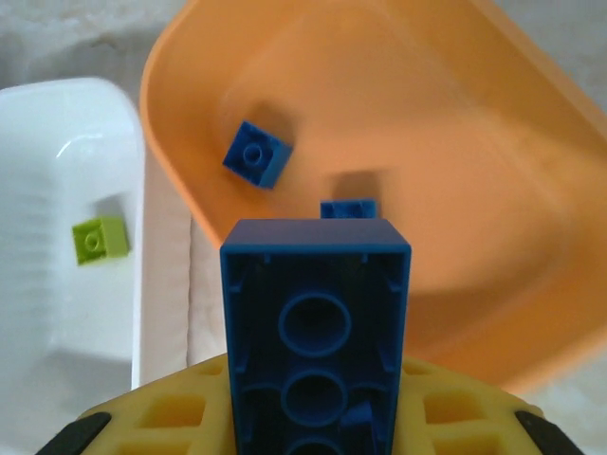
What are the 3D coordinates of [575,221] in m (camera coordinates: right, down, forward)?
(0.137, -0.005, 0.186)

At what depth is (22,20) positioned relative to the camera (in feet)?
1.096

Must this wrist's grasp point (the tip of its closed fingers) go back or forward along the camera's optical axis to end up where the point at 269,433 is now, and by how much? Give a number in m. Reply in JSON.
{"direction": "back", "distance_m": 0.031}

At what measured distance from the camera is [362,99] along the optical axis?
0.230 metres

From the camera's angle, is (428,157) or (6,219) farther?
(6,219)

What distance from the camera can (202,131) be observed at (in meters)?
0.244

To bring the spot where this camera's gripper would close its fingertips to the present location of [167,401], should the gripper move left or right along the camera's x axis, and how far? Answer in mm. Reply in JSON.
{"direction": "left", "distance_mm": 25}

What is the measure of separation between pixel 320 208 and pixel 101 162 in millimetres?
186

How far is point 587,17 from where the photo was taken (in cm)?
19.5

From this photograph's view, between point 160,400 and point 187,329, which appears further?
point 187,329

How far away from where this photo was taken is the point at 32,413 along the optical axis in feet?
0.901

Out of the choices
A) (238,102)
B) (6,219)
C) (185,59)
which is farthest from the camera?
(6,219)

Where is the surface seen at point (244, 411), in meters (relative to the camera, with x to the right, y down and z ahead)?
(-0.011, 0.033, 0.067)

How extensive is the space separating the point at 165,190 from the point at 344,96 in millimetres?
126

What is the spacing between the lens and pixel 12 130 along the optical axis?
0.271m

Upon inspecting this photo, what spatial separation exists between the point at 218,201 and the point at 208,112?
70 mm

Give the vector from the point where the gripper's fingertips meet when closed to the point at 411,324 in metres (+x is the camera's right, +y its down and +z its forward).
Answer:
(0.063, 0.020, 0.128)

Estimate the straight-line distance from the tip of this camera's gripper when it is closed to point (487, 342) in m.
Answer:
0.139

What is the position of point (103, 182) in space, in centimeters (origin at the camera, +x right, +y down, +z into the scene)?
(-16.0, -3.9, 29.7)

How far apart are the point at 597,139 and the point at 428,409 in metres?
0.135

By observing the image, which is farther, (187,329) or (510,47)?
(187,329)

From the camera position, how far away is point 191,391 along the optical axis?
0.069 meters

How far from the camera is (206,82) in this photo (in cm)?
22.9

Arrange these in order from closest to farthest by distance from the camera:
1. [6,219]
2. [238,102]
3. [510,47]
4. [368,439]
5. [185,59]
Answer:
1. [368,439]
2. [510,47]
3. [185,59]
4. [238,102]
5. [6,219]

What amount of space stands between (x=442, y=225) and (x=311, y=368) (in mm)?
172

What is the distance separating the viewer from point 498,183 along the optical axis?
0.206 m

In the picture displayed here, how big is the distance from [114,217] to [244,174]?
12.0 centimetres
